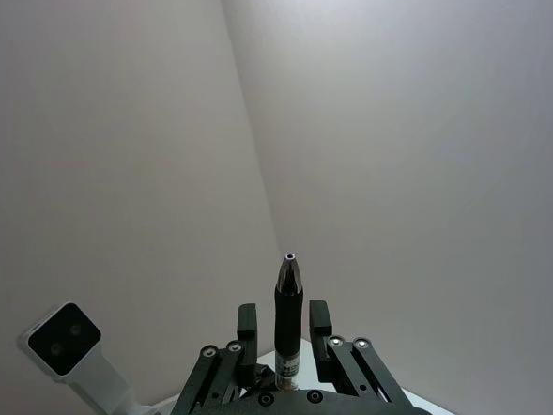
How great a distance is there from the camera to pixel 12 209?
65.7 cm

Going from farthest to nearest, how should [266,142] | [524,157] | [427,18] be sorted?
[266,142] > [427,18] > [524,157]

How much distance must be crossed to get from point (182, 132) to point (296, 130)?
0.820 feet

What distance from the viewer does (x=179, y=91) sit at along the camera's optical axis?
806 millimetres

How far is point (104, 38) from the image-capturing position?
722 mm

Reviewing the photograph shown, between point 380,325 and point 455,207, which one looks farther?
point 380,325

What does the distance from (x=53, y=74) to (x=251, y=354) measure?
0.741 metres

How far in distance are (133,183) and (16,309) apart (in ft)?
1.021

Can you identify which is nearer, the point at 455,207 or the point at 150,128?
the point at 455,207

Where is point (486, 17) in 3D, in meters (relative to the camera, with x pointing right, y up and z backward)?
(0.238, 0.215, -0.415)

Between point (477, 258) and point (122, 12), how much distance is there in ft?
2.577

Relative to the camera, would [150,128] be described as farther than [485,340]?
Yes

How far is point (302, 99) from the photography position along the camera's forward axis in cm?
73.6

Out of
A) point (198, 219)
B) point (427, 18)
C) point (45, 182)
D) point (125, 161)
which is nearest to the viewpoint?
point (427, 18)

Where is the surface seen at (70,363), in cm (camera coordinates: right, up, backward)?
(-15.7, -12.0, -27.9)

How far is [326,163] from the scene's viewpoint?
0.732 metres

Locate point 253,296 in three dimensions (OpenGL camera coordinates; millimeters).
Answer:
(-56, -221, -922)

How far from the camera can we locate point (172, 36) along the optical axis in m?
0.793

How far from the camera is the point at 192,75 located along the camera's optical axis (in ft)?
2.693

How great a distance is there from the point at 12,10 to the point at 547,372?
39.25 inches

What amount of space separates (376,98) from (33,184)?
2.046ft

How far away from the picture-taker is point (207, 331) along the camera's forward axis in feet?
2.824

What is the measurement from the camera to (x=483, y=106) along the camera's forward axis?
44.7 cm
